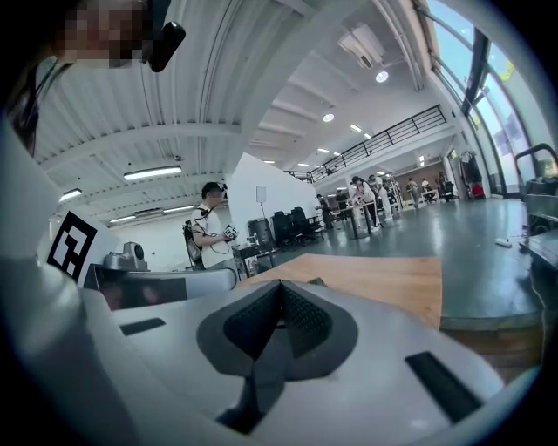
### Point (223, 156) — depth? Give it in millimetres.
2777 millimetres.

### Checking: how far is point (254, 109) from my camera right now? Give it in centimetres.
151.1 centimetres.

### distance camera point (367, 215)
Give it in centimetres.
280.8 centimetres.

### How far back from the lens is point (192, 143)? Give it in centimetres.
199.8 centimetres.

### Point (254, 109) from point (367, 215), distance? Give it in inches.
122.6 inches.

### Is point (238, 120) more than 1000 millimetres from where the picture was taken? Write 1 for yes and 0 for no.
1

